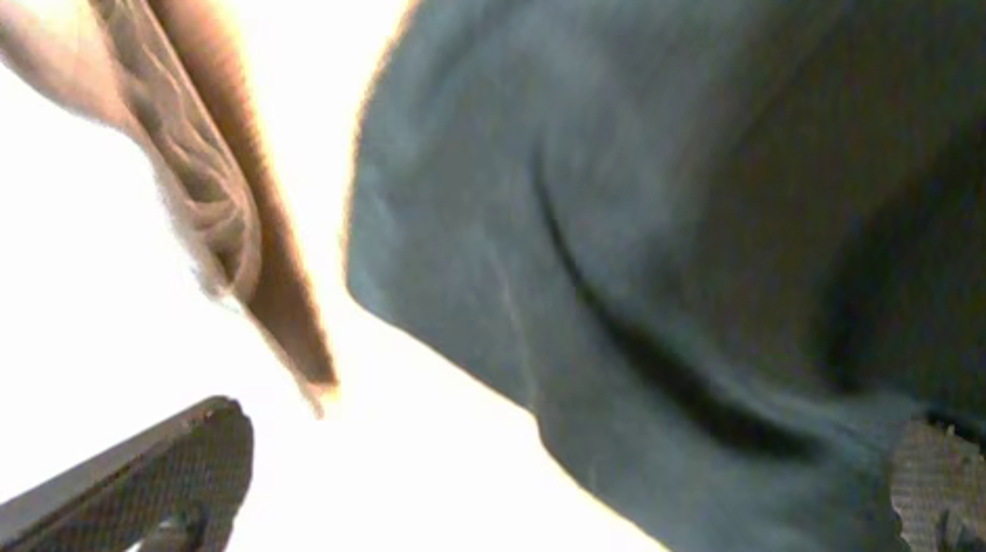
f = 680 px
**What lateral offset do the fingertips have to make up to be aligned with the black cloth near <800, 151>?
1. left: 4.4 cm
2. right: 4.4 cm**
2. right: 4.4 cm

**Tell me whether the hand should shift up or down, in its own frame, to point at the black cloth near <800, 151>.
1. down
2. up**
2. up

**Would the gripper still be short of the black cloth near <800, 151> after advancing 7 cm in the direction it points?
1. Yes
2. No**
2. No

